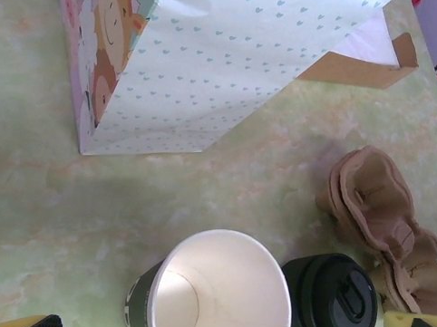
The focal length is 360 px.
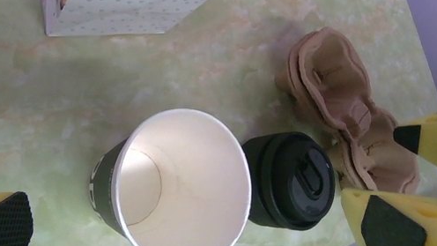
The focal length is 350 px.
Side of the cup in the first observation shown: right.
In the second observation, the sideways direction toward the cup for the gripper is right.
